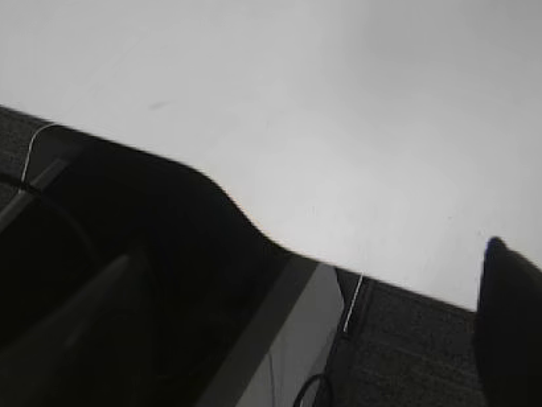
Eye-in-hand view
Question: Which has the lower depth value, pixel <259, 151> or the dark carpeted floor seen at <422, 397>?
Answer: That's pixel <259, 151>.

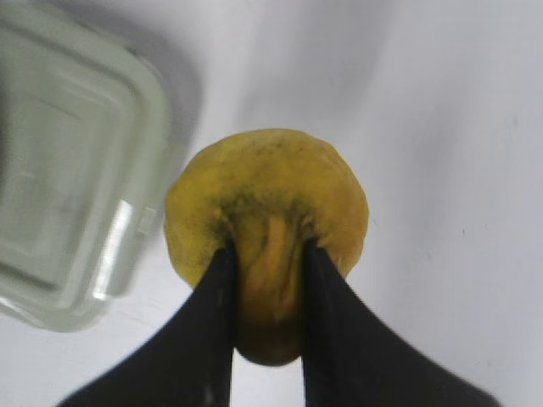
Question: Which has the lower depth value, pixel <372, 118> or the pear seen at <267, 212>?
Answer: That's the pear seen at <267, 212>.

